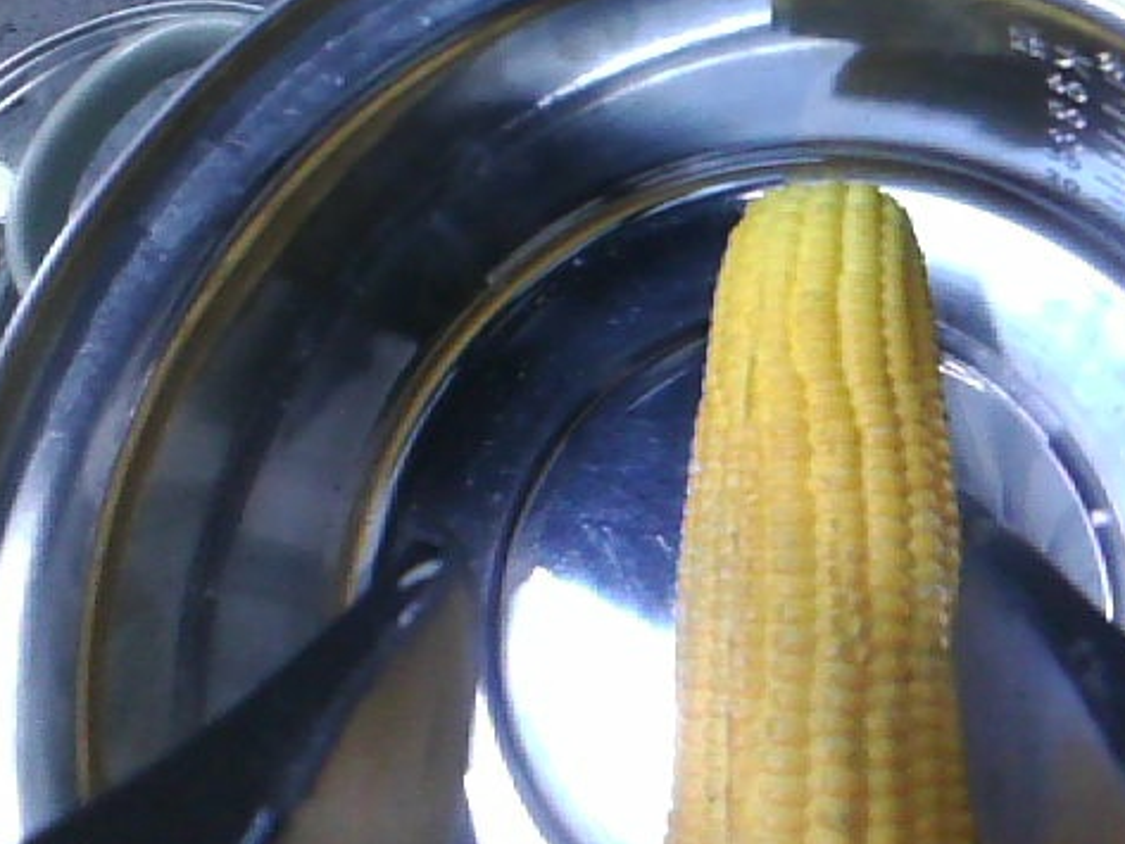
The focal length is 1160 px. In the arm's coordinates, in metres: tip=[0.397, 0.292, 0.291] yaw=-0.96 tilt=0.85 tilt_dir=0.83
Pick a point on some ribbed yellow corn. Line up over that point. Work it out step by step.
Ribbed yellow corn: at (821, 759)
Where the gripper would land: (766, 647)
Error right in the image: about 0.006 m
Error up in the image: about -0.013 m
Image right, in the arm's axes = (cos(yaw), sin(yaw)) = (cos(-0.96), sin(-0.96)) = (0.574, -0.819)
Image up, in the arm's axes = (-sin(yaw), cos(yaw)) = (0.819, 0.574)
Move = error right * image right + error up * image up = 0.006 * (0.574, -0.819) + (-0.013) * (0.819, 0.574) = (-0.007, -0.012) m
Target = tip + move = (0.397, 0.292) + (-0.007, -0.012) = (0.390, 0.280) m
Distance to move = sqrt((-0.007)^2 + (-0.012)^2) = 0.014 m
Already lined up (within 0.02 m)? 0.014 < 0.02, so yes
